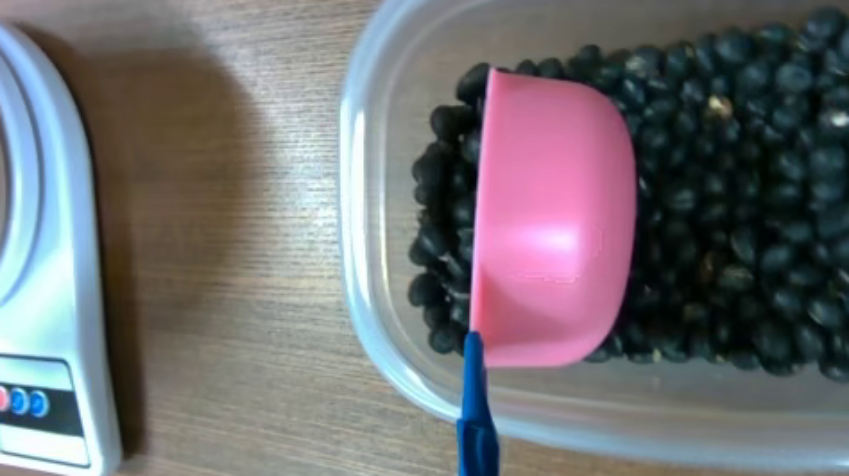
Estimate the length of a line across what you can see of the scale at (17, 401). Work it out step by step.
Actual size ~ 20.8 cm
Opposite edges: (20, 33), (20, 466)
Size in the image = 466 - 33 = 433 px
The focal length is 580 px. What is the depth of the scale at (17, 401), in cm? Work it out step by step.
Distance = focal length * actual size / size in the image = 580 * 20.8 / 433 = 27.9 cm
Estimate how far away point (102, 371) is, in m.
0.27
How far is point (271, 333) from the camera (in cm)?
25.3
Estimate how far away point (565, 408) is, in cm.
14.6
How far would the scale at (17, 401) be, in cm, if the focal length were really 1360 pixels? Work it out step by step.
Distance = focal length * actual size / size in the image = 1360 * 20.8 / 433 = 65.3 cm
